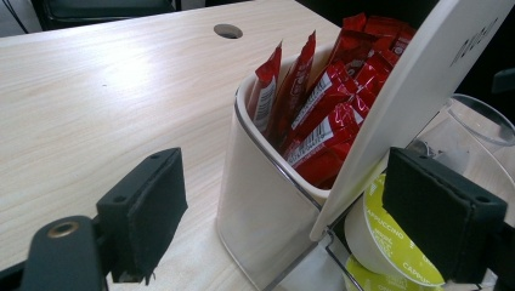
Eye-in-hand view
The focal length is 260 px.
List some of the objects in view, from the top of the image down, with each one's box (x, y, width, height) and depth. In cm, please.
1. white plastic container: [217, 0, 298, 290], 13.1 cm
2. red snack packet: [343, 13, 24, 19], 16.7 cm
3. red snack packet: [363, 16, 43, 23], 17.4 cm
4. red snack packet: [391, 25, 24, 31], 18.1 cm
5. red snack packet: [328, 27, 50, 49], 16.2 cm
6. red snack packet: [266, 32, 50, 116], 14.1 cm
7. red snack packet: [373, 36, 23, 16], 17.6 cm
8. red snack packet: [247, 42, 35, 91], 11.7 cm
9. red snack packet: [378, 50, 22, 17], 16.7 cm
10. red snack packet: [352, 53, 40, 72], 15.7 cm
11. red snack packet: [279, 61, 79, 92], 12.6 cm
12. red snack packet: [287, 103, 73, 84], 11.7 cm

